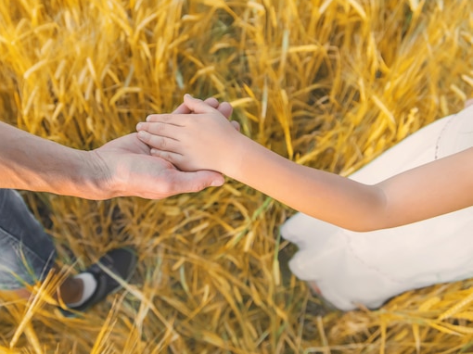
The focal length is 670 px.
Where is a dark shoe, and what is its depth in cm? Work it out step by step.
Location: (105, 280)
Opposite edges: (70, 316), (133, 250)
Size in pixels = √((133 − 70)² + (316 − 250)²) = 91 px
Real size ≈ 25.0 cm
Distance from the camera = focal length × real size ÷ size in pixels = 670 × 25.0 ÷ 91 = 184.1 cm
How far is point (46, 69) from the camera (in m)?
1.63
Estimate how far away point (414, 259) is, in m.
1.42
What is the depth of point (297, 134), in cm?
186.1
